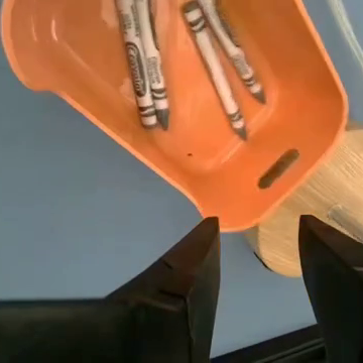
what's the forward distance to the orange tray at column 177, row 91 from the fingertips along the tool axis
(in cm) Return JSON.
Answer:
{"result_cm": 11}
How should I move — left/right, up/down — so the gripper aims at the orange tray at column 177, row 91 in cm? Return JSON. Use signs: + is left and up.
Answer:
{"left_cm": 4, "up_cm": 4}
